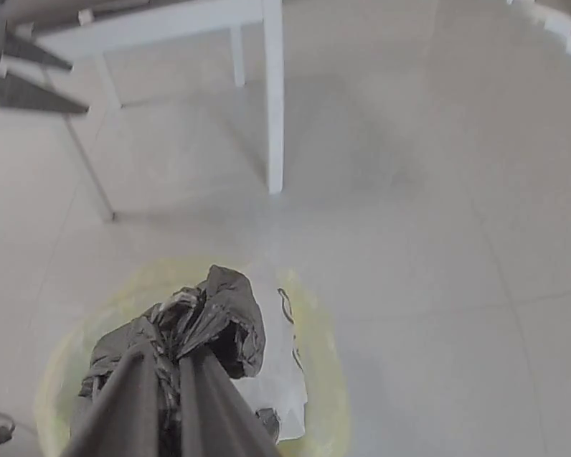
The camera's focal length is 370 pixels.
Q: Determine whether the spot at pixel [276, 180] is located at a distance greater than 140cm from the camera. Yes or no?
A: no
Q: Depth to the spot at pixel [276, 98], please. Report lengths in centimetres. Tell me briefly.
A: Roughly 54cm from the viewpoint.
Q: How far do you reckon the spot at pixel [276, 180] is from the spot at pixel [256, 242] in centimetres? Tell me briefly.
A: Close to 12cm.
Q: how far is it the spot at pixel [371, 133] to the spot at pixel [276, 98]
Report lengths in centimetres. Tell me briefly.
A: About 34cm, straight-line.
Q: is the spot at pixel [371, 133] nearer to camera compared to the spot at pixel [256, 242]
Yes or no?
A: no
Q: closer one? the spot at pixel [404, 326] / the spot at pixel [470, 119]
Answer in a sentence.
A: The spot at pixel [404, 326] is closer to the camera.
